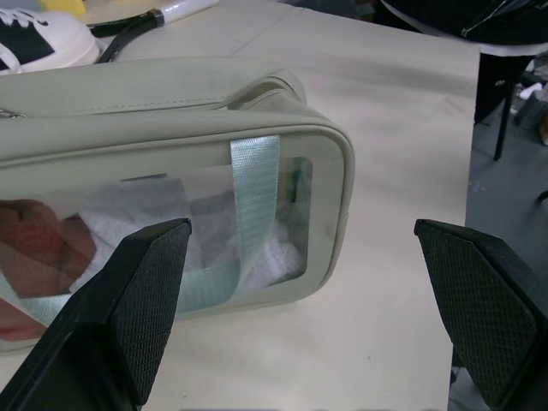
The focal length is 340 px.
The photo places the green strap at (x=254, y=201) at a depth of seventeen centimetres.
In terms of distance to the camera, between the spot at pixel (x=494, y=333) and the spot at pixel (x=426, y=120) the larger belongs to the spot at pixel (x=426, y=120).
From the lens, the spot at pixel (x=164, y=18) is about sixty-two centimetres away.
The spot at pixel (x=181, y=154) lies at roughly sixteen centimetres from the camera.
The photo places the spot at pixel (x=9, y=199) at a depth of fifteen centimetres.
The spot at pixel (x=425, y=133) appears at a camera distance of forty-three centimetres.
